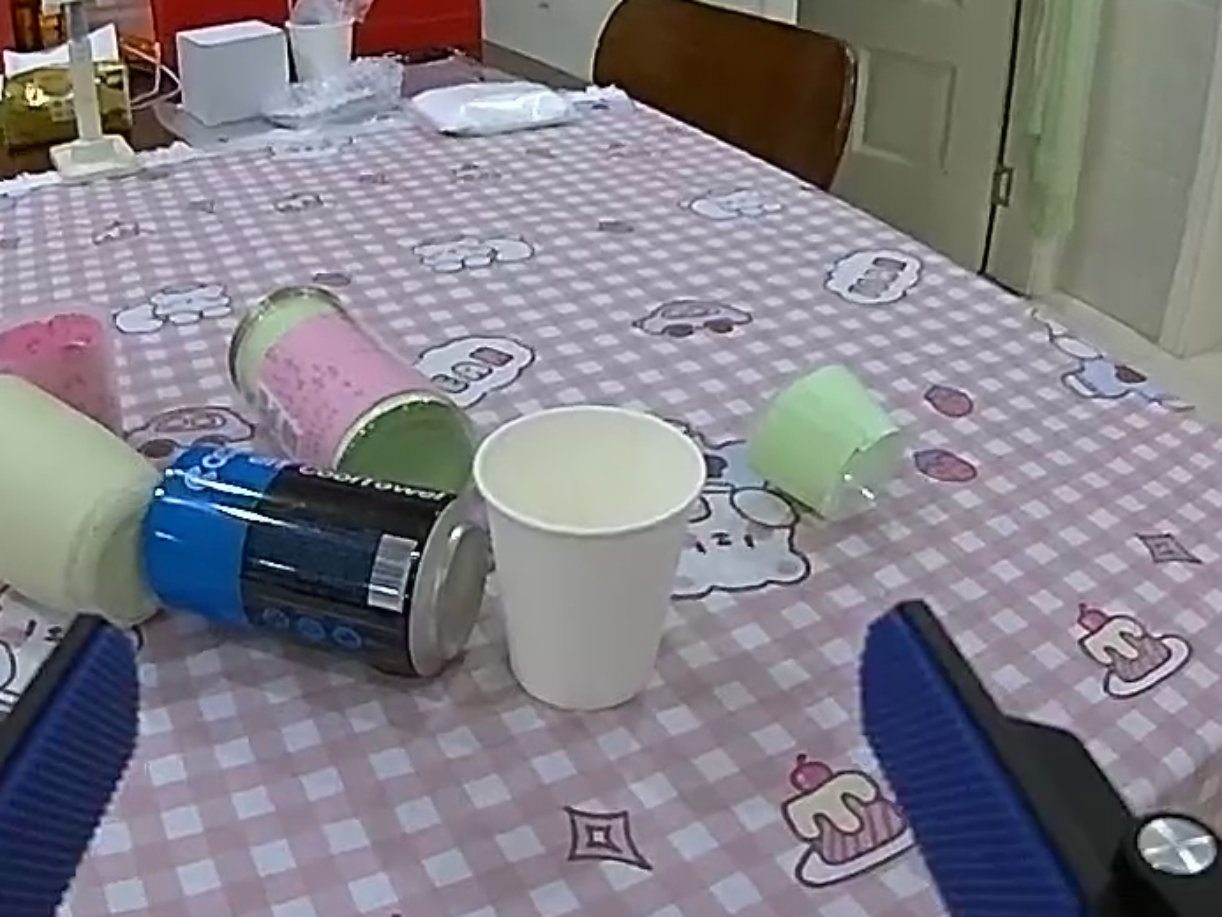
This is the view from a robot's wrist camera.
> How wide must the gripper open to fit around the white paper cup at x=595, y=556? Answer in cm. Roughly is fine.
6
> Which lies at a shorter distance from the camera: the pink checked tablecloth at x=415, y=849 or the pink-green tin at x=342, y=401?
pink checked tablecloth
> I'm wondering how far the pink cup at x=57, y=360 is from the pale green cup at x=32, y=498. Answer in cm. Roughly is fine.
11
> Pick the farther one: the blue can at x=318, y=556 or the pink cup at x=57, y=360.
pink cup
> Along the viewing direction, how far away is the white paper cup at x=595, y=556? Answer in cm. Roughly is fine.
32
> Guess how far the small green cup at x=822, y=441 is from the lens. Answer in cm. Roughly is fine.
44
